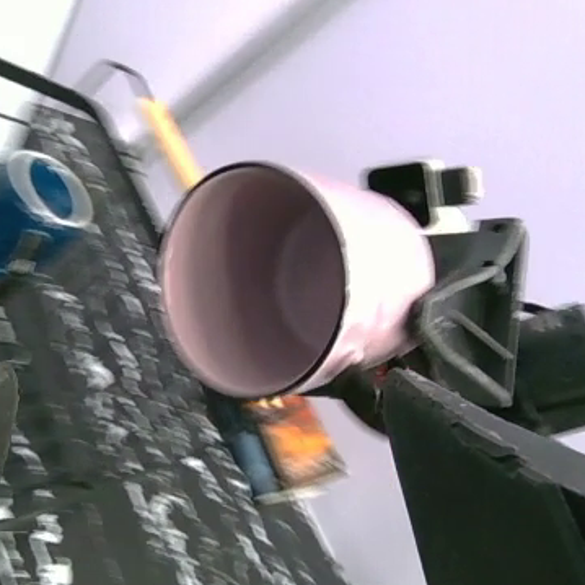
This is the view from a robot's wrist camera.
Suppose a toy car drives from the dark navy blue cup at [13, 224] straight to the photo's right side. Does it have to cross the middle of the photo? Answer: yes
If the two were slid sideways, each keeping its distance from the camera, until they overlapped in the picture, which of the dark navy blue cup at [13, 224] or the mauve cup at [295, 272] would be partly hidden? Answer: the dark navy blue cup
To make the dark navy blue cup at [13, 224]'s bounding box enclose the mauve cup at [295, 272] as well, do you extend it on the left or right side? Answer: right
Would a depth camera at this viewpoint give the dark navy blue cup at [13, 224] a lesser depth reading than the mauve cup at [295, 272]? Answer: no
